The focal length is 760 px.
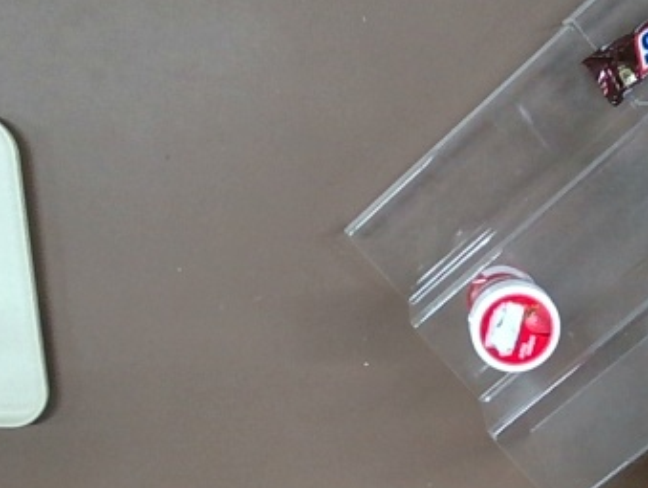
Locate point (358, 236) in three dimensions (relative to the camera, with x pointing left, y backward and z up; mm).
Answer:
(-27, -597, 6)

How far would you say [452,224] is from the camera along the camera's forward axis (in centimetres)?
58.6

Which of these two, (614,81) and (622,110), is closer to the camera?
(614,81)

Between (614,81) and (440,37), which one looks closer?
(614,81)

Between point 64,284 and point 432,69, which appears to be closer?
point 432,69

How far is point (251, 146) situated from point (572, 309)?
27.9 cm

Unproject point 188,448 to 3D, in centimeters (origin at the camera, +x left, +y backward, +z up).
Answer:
(11.6, -65.2, -17.5)

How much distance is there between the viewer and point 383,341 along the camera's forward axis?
0.610 m

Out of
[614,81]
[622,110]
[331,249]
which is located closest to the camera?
[614,81]

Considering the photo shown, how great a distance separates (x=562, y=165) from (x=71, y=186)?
1.249ft

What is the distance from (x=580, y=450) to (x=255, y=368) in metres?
0.269

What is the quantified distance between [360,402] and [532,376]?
0.477 feet

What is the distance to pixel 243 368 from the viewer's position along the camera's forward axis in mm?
631

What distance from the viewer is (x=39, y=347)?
2.141ft

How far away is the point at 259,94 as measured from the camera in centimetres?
59.5

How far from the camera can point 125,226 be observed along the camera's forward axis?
62.9 centimetres

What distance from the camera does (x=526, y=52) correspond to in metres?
0.559

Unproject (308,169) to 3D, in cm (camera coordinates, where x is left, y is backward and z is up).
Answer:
(1.1, -59.8, 5.7)

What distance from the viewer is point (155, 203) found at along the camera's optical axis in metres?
0.622

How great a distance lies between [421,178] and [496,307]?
20.4 centimetres

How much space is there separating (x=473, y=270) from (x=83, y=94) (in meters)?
0.324

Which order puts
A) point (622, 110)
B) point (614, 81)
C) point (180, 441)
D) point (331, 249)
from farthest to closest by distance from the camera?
point (180, 441) > point (331, 249) > point (622, 110) > point (614, 81)

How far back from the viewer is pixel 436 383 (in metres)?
0.610
